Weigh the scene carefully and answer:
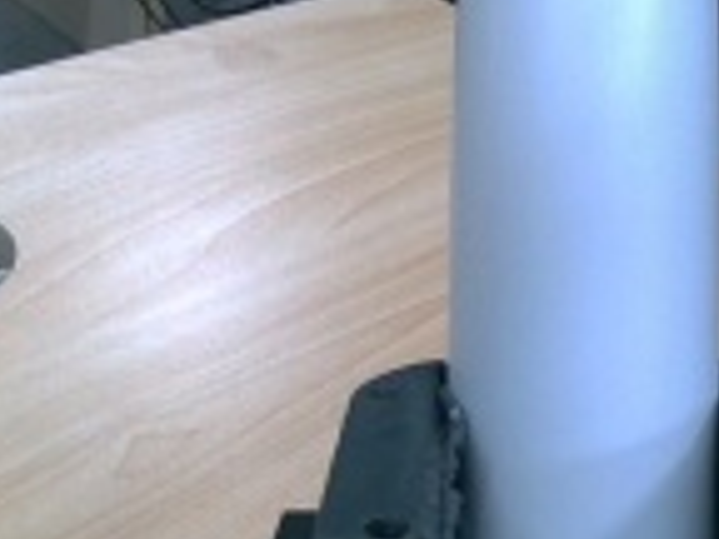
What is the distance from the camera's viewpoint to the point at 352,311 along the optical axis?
0.989 ft

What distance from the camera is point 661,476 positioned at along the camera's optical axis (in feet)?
0.29

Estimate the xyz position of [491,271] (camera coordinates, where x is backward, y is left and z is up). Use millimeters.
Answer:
(-90, -11, 0)

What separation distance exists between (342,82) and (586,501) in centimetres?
33.5

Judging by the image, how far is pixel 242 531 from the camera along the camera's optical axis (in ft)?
0.78

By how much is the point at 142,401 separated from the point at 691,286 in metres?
0.20

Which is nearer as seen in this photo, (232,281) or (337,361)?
(337,361)

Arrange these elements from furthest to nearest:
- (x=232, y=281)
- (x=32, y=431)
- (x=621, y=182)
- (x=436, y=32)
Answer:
1. (x=436, y=32)
2. (x=232, y=281)
3. (x=32, y=431)
4. (x=621, y=182)

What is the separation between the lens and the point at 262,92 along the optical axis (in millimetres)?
398

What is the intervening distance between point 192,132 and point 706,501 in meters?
0.30

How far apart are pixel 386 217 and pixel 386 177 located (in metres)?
0.02

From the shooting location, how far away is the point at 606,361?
8.6cm

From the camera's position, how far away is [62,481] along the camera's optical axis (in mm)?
248

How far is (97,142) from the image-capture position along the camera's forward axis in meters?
0.36

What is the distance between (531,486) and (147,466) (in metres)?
0.18

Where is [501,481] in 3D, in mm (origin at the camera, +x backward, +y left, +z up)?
(-89, -12, -18)

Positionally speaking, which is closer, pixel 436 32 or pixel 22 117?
pixel 22 117

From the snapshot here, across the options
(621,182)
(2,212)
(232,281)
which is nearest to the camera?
(621,182)

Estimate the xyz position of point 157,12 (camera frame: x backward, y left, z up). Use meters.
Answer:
(-1.558, 0.270, 0.345)

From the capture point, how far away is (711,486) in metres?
0.09

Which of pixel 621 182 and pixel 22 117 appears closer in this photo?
pixel 621 182

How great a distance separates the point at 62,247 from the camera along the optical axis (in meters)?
0.32

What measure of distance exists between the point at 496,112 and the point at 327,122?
11.68 inches
